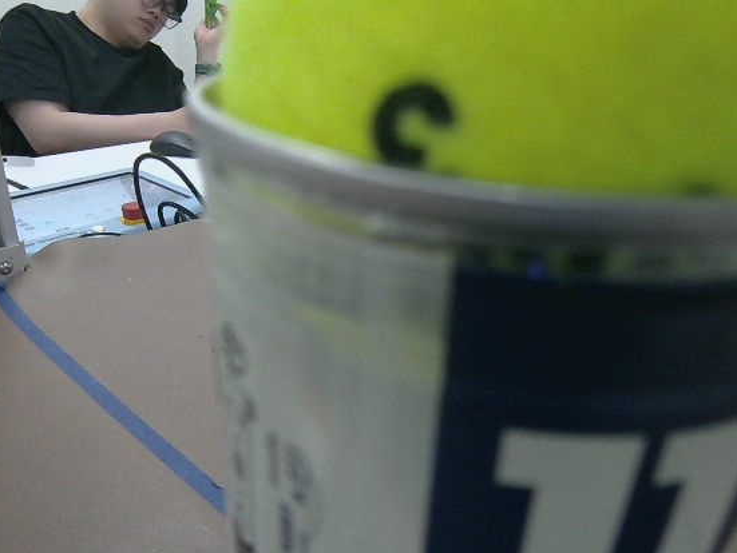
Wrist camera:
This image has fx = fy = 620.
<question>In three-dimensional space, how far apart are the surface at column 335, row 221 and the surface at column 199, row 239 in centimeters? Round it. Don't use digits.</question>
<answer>forty-nine centimetres</answer>
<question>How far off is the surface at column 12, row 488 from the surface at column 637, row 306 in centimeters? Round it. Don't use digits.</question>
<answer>thirty centimetres</answer>
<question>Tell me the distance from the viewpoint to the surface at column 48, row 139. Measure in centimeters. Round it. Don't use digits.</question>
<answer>one hundred twenty-one centimetres</answer>
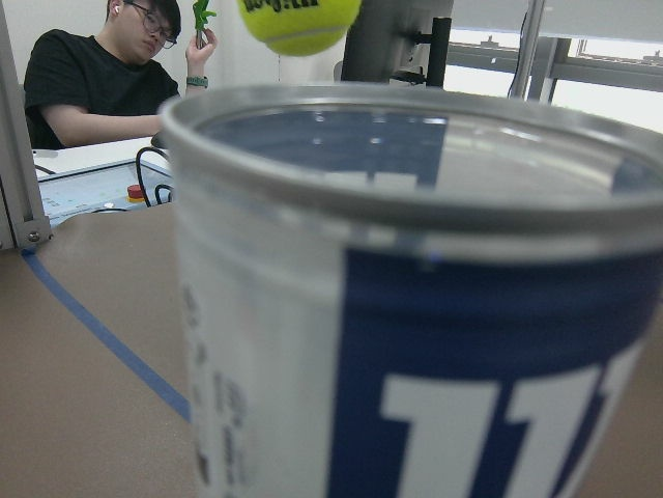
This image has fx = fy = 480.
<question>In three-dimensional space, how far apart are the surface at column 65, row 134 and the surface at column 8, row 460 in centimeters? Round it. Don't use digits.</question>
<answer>one hundred thirteen centimetres</answer>
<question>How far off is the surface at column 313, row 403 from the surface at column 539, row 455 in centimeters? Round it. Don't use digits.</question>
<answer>five centimetres</answer>
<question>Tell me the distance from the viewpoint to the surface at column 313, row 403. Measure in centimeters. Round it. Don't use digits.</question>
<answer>twelve centimetres</answer>
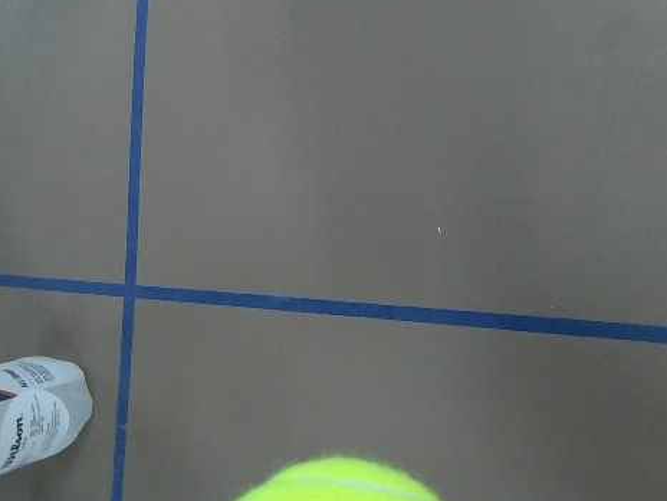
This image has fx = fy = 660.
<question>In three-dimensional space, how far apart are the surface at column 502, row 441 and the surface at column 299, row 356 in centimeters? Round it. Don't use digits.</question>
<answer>fourteen centimetres</answer>
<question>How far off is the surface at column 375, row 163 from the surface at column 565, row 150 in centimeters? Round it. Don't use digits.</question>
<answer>twelve centimetres</answer>
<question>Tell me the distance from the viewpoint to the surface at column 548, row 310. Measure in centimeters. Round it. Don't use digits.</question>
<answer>forty-two centimetres</answer>
